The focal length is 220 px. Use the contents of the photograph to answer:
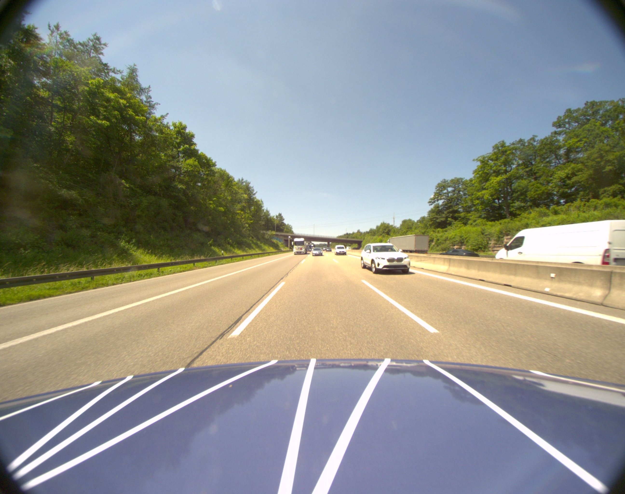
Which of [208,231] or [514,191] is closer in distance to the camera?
[208,231]

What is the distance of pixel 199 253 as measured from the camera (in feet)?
81.5

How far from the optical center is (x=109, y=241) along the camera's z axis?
15630 mm

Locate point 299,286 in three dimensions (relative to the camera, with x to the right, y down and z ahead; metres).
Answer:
(-0.60, 1.57, 9.36)

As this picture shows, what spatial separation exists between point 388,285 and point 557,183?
5157cm

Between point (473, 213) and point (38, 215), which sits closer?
point (38, 215)

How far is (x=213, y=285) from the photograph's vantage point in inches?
403

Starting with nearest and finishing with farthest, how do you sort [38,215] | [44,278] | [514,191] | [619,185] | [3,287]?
[3,287] < [44,278] < [38,215] < [619,185] < [514,191]

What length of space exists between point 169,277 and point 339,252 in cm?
3032

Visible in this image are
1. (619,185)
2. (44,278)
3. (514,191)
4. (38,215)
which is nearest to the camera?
(44,278)

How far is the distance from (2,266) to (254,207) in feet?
236

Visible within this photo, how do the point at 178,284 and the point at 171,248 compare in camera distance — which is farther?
the point at 171,248

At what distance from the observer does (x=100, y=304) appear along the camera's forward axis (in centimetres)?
702

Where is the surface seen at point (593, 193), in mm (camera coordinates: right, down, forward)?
(44405, -8920, 34812)

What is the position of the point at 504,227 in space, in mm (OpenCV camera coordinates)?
(30171, -3481, 34686)

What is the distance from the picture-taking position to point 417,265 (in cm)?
1434

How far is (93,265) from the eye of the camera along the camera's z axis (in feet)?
40.9

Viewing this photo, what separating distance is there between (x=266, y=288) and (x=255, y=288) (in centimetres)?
43

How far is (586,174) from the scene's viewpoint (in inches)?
1355

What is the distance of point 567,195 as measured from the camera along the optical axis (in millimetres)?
40431

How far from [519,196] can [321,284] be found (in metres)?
63.0

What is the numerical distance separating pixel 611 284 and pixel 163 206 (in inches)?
1259

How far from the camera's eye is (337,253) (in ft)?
132
